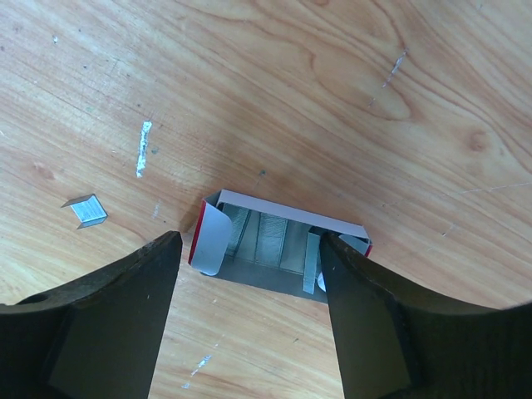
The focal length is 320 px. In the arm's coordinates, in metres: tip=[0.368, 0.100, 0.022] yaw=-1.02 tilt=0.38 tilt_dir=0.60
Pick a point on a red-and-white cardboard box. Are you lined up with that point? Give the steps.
Red-and-white cardboard box: at (252, 241)
Spot straight below the gripper: (250, 233)
Gap right in the picture ≈ 0.001 m
Gap up in the picture ≈ -0.004 m
Picture right, in the arm's axes = (cos(yaw), sin(yaw)) = (cos(-1.02), sin(-1.02)) = (0.523, -0.852)
Picture up, in the arm's axes = (-sin(yaw), cos(yaw)) = (0.852, 0.523)
Move = gap right * picture right + gap up * picture up = 0.001 * (0.523, -0.852) + (-0.004) * (0.852, 0.523) = (-0.003, -0.003) m
New position = tip + move = (0.368, 0.100) + (-0.003, -0.003) = (0.365, 0.097) m
Length of the move = sqrt((-0.003)^2 + (-0.003)^2) = 0.004 m
Lined up (within 0.02 m)? 0.004 < 0.02, so yes
